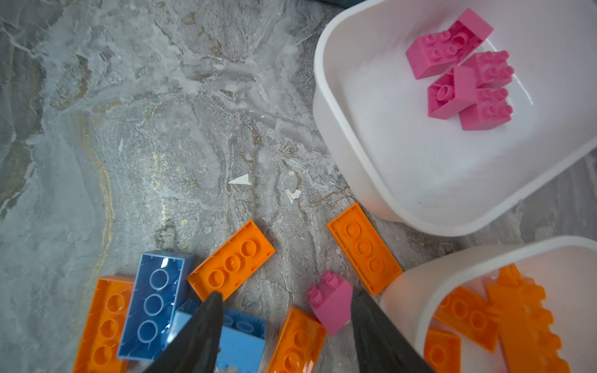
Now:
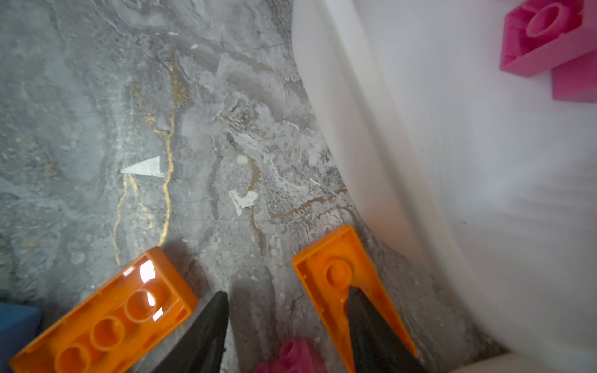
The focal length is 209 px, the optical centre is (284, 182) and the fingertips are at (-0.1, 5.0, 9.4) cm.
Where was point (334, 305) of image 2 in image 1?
[349, 247]
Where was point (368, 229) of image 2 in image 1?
[364, 208]
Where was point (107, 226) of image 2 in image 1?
[222, 212]
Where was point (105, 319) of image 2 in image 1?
[230, 256]
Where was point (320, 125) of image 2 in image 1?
[331, 152]
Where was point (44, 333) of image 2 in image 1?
[202, 263]
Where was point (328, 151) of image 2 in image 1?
[337, 166]
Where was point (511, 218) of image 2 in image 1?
[446, 196]
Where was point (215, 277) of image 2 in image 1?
[281, 238]
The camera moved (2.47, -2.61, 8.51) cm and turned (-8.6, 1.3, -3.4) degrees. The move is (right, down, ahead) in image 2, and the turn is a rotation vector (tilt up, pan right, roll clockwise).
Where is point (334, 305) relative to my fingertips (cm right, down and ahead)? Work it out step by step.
In image 1: (349, 247)
Lens distortion: small
Without the rotation = (349, 247) rotated by (8.6, -1.3, 3.4) degrees = (339, 217)
Parallax in y = 217 − 305 = -88 px
Pixels from centre = 217 − 182 = 35 px
Depth = (focal length × move down − pixels from centre × move ahead) / parallax = (209 × (-2.61) − 35 × 8.51) / (-88) = (-545.49 − 297.85) / (-88) = -843.34 / (-88) = 9.6 cm
Right of the camera ≈ 2.3 cm
Down from the camera ≈ 5.3 cm
From the fingertips = (right, down, depth) − fingertips = (2.3, 5.3, 9.6) − (-0.1, 5.0, 9.4) = (2.4, 0.3, 0.2) cm
Between the fingers? maybe
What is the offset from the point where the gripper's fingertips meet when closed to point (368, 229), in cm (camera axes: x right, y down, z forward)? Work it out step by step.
In image 1: (364, 208)
Lens distortion: small
Without the rotation = (364, 208) rotated by (8.6, -1.3, 3.4) degrees = (357, 181)
Parallax in y = 181 − 229 = -48 px
Pixels from centre = 181 − 182 = -1 px
Depth = (focal length × move down − pixels from centre × move ahead) / parallax = (209 × (-2.61) − (-1) × 8.51) / (-48) = (-545.49 − (-8.51)) / (-48) = -536.98 / (-48) = 11.2 cm
Right of the camera ≈ 4.6 cm
Down from the camera ≈ 2.4 cm
From the fingertips = (right, down, depth) − fingertips = (4.6, 2.4, 11.2) − (-0.1, 5.0, 9.4) = (4.7, -2.6, 1.8) cm
Between the fingers? no
